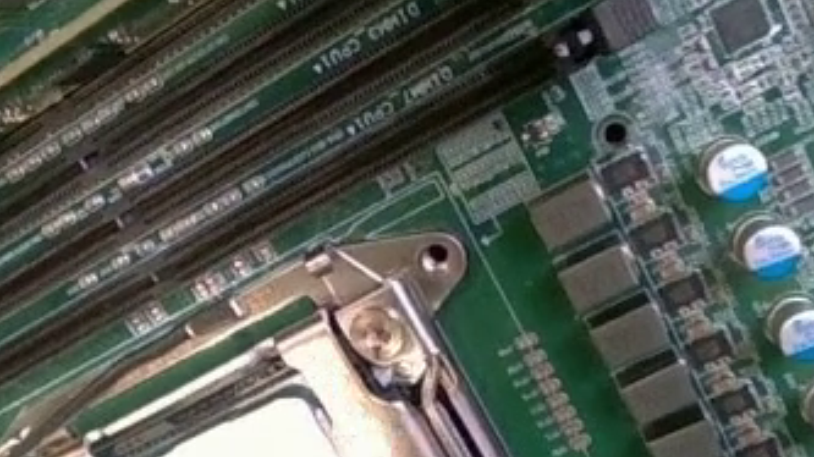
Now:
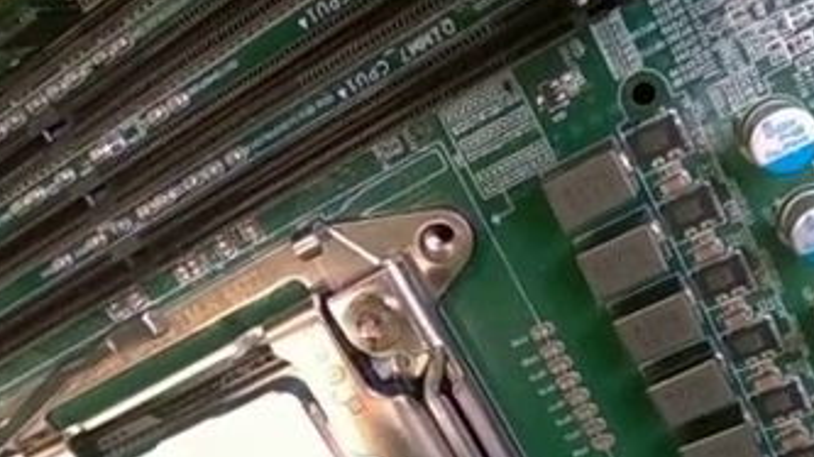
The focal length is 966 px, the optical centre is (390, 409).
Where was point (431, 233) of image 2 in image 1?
[428, 254]
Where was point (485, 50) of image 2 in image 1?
[480, 93]
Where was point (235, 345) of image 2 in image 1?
[248, 356]
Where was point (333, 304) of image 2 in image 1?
[340, 317]
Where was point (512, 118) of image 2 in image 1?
[501, 153]
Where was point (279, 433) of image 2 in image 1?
[287, 436]
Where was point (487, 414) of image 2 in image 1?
[477, 417]
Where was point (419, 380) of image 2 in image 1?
[416, 386]
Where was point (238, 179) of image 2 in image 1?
[256, 205]
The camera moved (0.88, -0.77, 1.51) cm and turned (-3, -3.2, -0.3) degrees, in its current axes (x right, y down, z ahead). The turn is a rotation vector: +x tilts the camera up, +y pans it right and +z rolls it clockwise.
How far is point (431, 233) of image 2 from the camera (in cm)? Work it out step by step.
Same point in image 1: (428, 254)
Lens distortion: small
Without the rotation = (428, 254) rotated by (3, 3.2, 0.3) degrees = (484, 201)
Shift in x = 484 - 431 = 53 px
Pixels from centre = 484 - 390 = 94 px
Depth = (focal length * move right - pixels from centre * move ahead) / shift = (966 * 0.88 - 94 * 1.51) / 53 = (850.08 - 141.94) / 53 = 708.14 / 53 = 13.4 cm
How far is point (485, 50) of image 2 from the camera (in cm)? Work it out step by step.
Same point in image 1: (480, 93)
Lens distortion: small
Without the rotation = (480, 93) rotated by (3, 3.2, 0.3) degrees = (539, 34)
Shift in x = 539 - 485 = 54 px
Pixels from centre = 539 - 390 = 149 px
Depth = (focal length * move right - pixels from centre * move ahead) / shift = (966 * 0.88 - 149 * 1.51) / 54 = (850.08 - 224.99) / 54 = 625.09 / 54 = 11.6 cm
